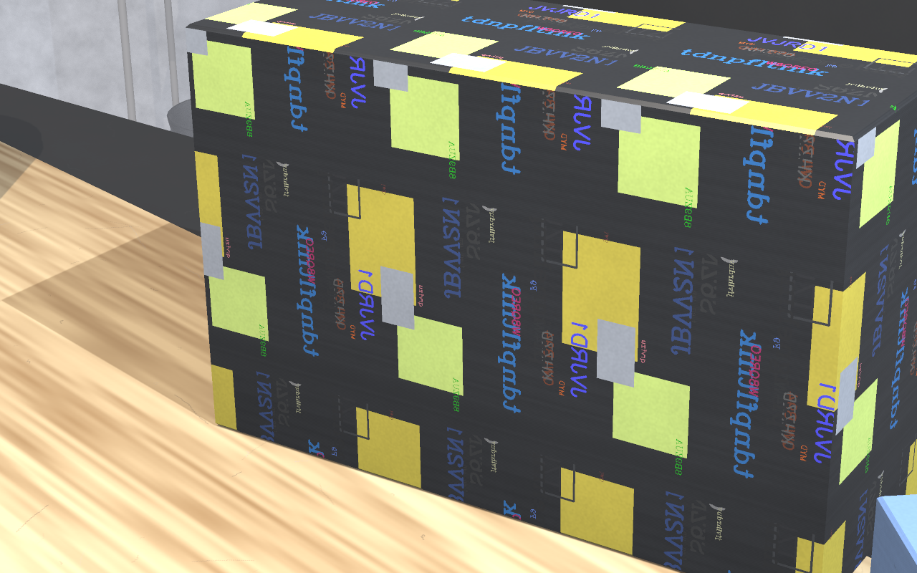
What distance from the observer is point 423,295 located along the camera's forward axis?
15.77 inches

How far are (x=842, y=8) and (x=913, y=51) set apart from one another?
37 millimetres

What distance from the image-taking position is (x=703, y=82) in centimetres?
36.4

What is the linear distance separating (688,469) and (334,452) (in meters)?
0.097

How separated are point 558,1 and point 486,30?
1.546ft

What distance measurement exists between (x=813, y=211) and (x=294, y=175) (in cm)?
12.7

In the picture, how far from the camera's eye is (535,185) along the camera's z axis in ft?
1.225

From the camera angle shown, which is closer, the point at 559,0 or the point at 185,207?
the point at 185,207

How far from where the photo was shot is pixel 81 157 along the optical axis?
0.650 metres

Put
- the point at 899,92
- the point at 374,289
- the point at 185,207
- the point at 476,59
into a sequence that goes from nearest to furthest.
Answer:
the point at 899,92 → the point at 476,59 → the point at 374,289 → the point at 185,207

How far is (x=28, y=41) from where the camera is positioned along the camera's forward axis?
116.72 inches

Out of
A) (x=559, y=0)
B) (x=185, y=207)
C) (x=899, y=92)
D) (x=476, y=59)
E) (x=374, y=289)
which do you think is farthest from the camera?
(x=559, y=0)

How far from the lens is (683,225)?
0.357 meters

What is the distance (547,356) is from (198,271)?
0.190 meters

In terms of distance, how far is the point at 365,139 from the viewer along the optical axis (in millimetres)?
395

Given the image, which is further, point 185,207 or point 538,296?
point 185,207

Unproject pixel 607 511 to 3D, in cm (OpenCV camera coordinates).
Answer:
(3.3, 4.9, 39.2)

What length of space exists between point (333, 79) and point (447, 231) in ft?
0.138

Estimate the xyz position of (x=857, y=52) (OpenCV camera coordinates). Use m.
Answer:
(0.085, -0.050, 0.383)

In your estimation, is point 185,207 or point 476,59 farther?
point 185,207

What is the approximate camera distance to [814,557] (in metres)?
0.366

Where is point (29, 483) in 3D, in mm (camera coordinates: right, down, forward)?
(-103, 47, 428)

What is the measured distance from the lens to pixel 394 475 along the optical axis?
1.394 ft
